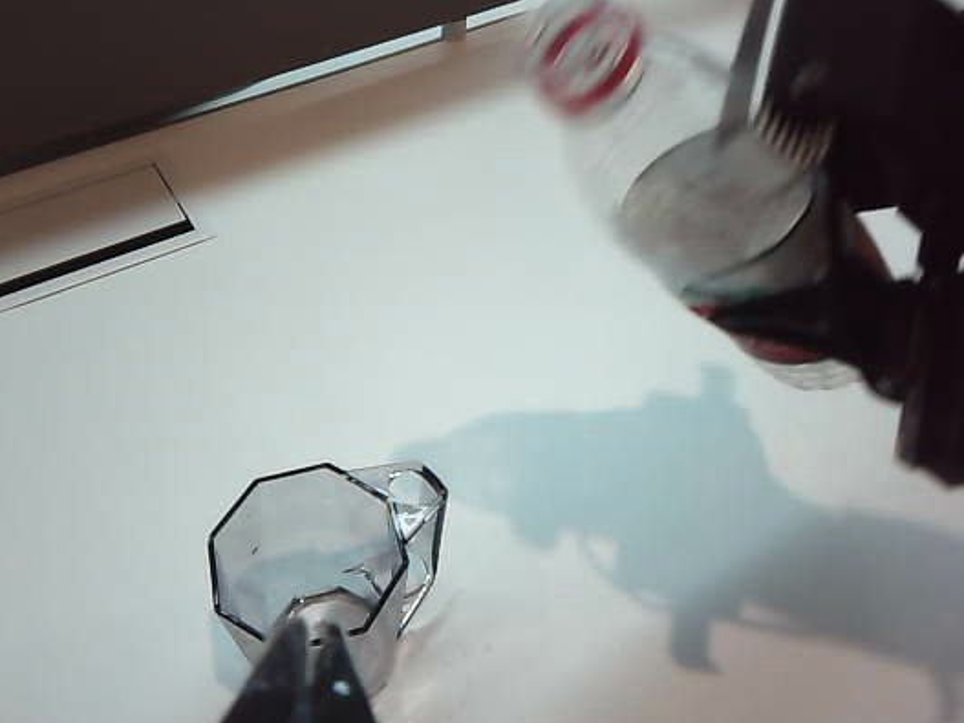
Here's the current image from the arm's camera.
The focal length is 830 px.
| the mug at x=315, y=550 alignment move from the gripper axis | left by 0.030 m, then down by 0.204 m |
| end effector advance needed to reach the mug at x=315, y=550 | 0.226 m |
